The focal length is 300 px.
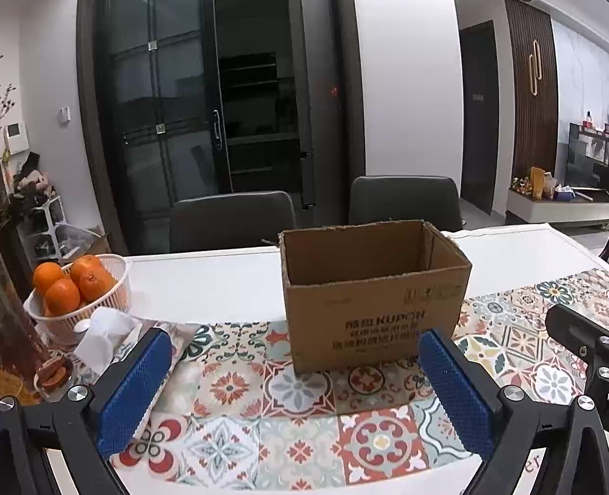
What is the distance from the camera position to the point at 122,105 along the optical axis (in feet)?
4.398

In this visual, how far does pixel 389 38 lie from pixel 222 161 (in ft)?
3.600

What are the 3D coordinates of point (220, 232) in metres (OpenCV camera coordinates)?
(-0.231, -0.041, 0.802)

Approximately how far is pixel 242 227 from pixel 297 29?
1295 millimetres

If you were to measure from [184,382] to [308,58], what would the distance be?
64.32 inches

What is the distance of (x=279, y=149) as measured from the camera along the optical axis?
2.359 m

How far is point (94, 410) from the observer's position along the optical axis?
6.0 centimetres

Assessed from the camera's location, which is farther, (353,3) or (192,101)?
(192,101)

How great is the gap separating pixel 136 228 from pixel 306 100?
1.299 meters

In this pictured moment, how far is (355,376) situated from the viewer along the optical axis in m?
0.373

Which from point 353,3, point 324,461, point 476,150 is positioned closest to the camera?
point 324,461

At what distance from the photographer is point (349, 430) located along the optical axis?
0.298 meters

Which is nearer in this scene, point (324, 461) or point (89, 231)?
point (324, 461)

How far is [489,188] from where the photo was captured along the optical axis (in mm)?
2767

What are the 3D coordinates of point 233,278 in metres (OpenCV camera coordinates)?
(-0.152, 0.065, 0.623)

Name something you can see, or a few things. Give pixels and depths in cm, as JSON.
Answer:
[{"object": "tissue pouch", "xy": [113, 338], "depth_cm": 32.3}, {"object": "open brown cardboard box", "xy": [372, 299], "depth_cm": 32.7}]

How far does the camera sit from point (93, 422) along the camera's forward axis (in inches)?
2.26

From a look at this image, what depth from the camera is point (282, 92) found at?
6.657 feet
